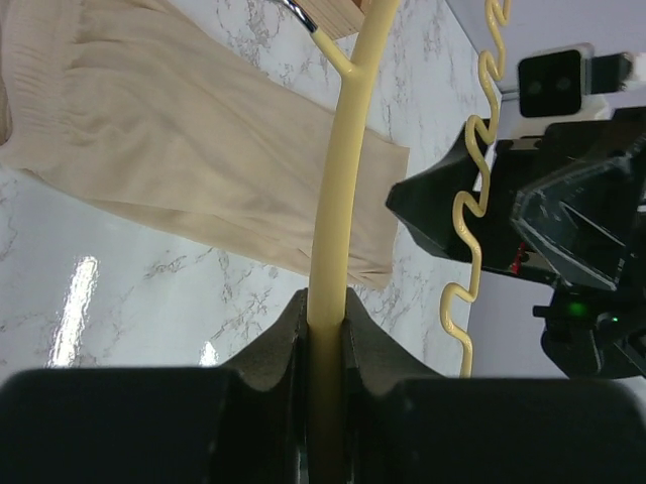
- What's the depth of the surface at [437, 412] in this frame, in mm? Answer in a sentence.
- In this image, the depth of the surface at [437, 412] is roughly 33 mm.
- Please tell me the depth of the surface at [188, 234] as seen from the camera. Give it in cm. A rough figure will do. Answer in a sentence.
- The camera sees the surface at [188, 234] at a depth of 35 cm.
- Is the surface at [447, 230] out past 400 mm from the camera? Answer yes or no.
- No.
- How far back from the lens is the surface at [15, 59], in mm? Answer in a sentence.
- In camera coordinates, the surface at [15, 59] has a depth of 218 mm.
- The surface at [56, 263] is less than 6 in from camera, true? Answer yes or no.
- No.
